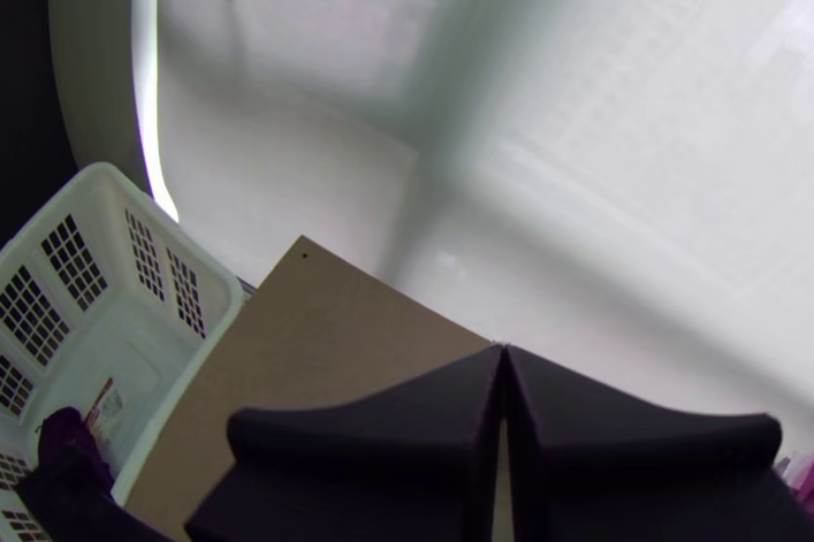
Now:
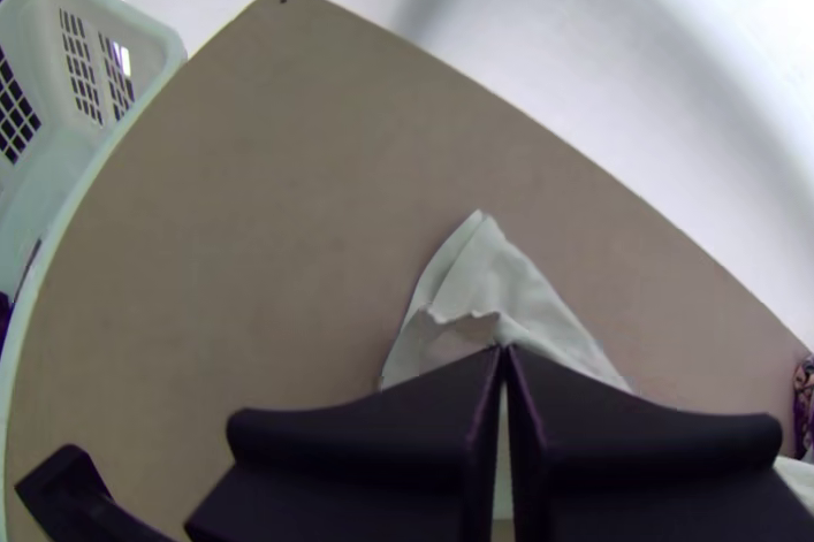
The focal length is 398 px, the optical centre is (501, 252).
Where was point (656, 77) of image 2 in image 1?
[566, 302]
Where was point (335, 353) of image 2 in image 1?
hidden
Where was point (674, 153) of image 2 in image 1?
[595, 349]
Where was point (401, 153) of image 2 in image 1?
[385, 384]
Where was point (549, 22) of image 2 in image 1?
[483, 274]
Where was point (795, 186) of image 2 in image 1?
[703, 353]
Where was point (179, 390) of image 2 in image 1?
hidden
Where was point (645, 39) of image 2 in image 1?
[551, 279]
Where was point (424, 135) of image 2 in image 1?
[399, 370]
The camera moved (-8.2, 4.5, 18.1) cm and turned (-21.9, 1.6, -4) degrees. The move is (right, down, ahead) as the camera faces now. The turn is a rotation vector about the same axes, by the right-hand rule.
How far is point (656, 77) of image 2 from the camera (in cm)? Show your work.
Same point in image 1: (566, 302)
Lens distortion: too large to triangulate
Estimated depth ~ 35.7 cm
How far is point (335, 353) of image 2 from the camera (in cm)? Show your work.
Same point in image 1: hidden, so can't triangulate
Estimated depth ~ 22.0 cm
